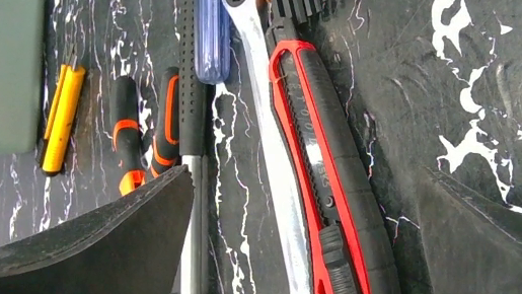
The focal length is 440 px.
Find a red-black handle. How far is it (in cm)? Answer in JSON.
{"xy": [356, 278], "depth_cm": 17.5}
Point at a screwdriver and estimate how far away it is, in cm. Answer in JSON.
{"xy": [210, 17], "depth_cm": 25.8}
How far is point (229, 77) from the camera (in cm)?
26.6
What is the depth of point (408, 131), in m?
0.18
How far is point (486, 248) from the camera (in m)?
0.09
